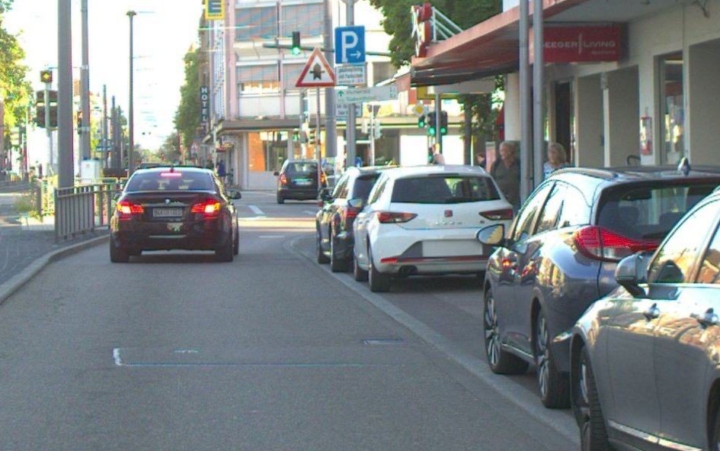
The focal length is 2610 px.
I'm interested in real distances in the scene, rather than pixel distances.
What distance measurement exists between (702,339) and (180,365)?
396 inches

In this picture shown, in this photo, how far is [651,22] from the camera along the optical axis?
36299mm

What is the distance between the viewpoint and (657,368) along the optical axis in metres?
11.2

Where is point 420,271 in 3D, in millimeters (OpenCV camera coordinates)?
(689, 518, 29775)

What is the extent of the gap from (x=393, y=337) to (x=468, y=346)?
176 centimetres

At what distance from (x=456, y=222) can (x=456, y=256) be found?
0.38m

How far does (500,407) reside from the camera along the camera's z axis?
16.8 m

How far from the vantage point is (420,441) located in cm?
1469

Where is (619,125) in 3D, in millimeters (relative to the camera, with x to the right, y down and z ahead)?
(4123, -1576, 41794)

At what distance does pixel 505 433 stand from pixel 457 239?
14.3 m

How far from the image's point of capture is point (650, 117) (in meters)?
38.8

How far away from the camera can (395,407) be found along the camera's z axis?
1676 centimetres

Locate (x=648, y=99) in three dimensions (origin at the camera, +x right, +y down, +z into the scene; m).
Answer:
(4.25, -1.84, 38.81)

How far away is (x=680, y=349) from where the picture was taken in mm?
10821

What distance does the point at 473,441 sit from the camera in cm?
1471

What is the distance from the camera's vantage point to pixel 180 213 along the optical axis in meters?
39.0

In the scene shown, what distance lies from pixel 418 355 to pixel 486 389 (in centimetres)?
268
